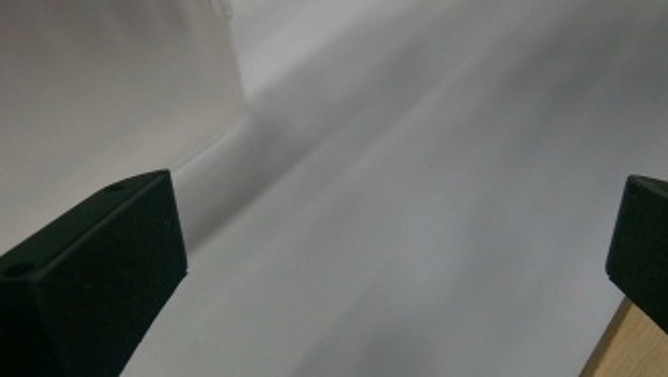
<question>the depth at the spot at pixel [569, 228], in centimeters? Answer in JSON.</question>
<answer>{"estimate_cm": 15.8}</answer>
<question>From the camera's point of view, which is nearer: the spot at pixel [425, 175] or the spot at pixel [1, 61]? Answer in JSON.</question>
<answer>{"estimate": "spot at pixel [1, 61]"}</answer>
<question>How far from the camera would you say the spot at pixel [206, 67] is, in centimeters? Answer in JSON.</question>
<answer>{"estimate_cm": 17.3}</answer>
